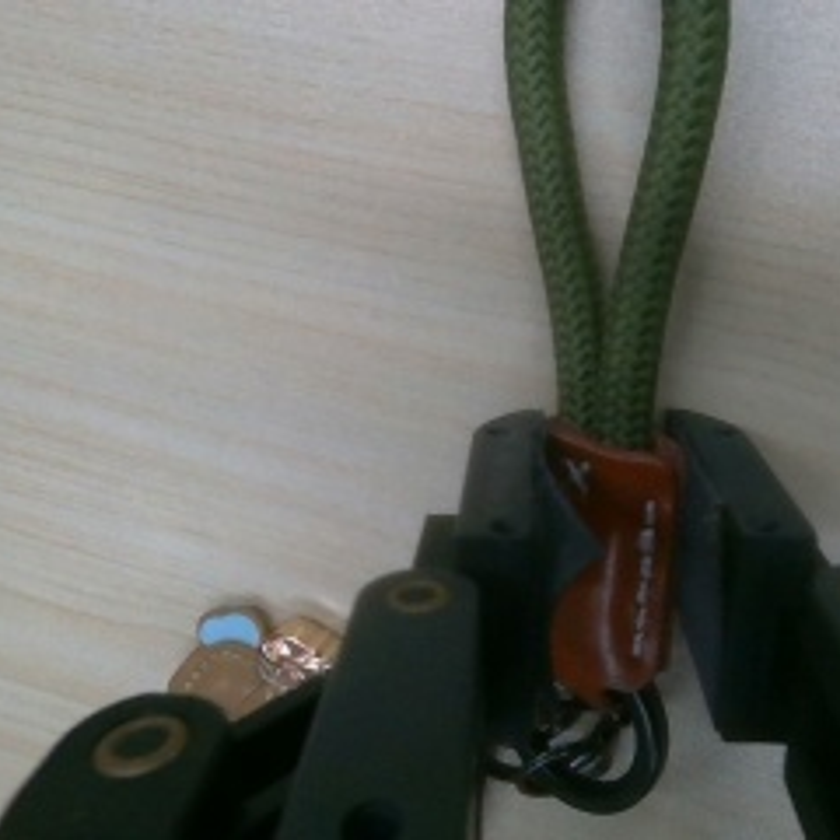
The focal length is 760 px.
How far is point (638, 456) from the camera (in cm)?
8.5
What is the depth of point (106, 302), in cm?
12.7
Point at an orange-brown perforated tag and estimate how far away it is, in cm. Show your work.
Pixel: (621, 484)
Endpoints: (614, 449), (614, 691)
Apparent size = 691 - 449 = 242 px
Actual size: about 2.9 cm
Distance from the camera = focal length * actual size / apparent size = 760 * 2.9 / 242 = 9.1 cm
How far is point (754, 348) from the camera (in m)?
0.105
